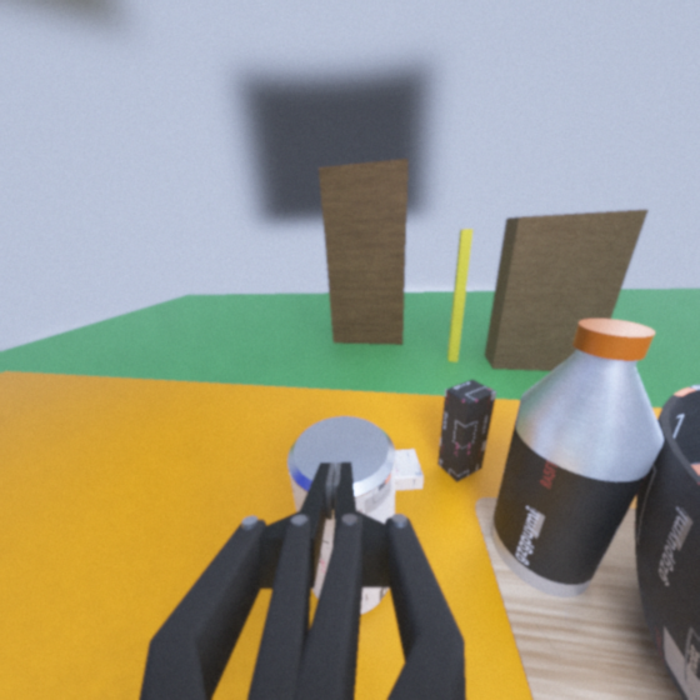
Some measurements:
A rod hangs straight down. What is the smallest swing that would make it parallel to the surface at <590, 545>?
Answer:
approx. 0 degrees
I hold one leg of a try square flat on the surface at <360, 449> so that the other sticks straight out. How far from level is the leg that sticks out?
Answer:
approx. 90 degrees
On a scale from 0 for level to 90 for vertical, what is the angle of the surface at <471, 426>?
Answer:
approx. 90 degrees
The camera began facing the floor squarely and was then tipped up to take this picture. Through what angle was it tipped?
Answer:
approx. 67 degrees
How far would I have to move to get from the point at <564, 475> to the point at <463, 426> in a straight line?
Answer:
approx. 9.9 centimeters
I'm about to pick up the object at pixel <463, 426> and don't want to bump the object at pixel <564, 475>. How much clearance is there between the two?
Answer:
approx. 4.2 centimeters
